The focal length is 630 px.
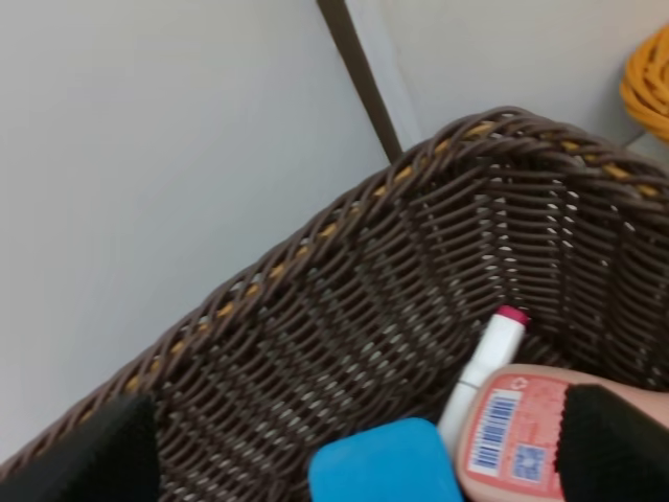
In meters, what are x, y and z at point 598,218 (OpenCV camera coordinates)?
(0.087, -0.013, 0.216)

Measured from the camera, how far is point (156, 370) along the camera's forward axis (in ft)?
0.743

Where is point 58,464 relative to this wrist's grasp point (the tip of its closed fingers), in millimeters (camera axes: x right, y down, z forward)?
(-44, 0, -31)

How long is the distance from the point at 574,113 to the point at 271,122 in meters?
0.132

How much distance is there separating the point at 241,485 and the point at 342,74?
17.2cm

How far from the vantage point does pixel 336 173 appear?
0.910ft

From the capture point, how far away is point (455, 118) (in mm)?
244

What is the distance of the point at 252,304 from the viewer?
229 millimetres

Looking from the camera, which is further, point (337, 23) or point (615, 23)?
point (615, 23)

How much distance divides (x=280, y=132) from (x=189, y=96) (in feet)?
0.132

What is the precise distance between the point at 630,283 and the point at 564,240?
0.093 feet

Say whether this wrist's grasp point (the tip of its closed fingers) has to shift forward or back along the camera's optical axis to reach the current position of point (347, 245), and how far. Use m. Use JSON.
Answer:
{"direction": "forward", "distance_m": 0.110}

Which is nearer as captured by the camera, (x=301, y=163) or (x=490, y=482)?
(x=490, y=482)

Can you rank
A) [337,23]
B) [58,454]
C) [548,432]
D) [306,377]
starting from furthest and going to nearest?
[306,377]
[337,23]
[548,432]
[58,454]

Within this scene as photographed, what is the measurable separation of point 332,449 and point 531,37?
17.1 cm

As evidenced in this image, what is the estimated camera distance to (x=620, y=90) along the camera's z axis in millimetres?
257

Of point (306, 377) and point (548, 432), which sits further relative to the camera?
point (306, 377)

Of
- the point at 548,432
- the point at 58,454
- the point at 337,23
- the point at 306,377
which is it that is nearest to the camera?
the point at 58,454

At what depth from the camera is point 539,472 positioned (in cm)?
20.2

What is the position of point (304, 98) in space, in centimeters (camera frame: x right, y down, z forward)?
(-1.4, -6.0, 24.6)

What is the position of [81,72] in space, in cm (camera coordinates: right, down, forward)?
(-8.2, -5.8, 20.2)

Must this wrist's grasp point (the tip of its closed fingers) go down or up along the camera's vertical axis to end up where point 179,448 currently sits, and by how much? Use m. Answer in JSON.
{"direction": "down", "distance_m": 0.044}

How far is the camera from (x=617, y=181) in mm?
204

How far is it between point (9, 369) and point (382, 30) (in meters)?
0.198

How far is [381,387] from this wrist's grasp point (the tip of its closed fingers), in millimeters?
150

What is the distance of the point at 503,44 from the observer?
0.235 meters

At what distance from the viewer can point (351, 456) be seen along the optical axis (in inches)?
9.17
